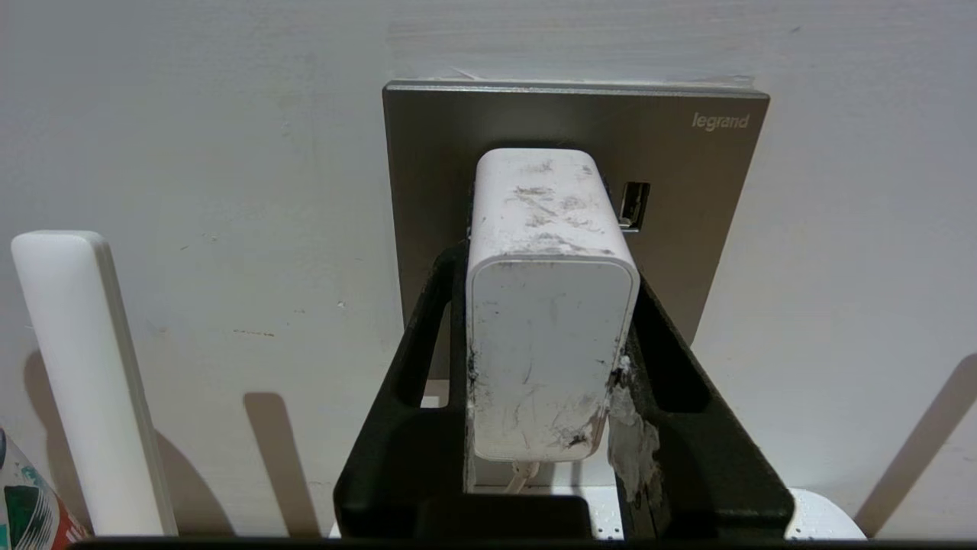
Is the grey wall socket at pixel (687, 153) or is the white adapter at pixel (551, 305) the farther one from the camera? The grey wall socket is deeper.
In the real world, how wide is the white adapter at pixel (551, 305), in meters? The white adapter at pixel (551, 305): about 0.031 m.
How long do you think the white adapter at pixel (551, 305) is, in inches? Best guess, 2.9 in.
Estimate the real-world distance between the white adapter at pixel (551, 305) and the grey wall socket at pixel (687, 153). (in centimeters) About 5.9 cm.
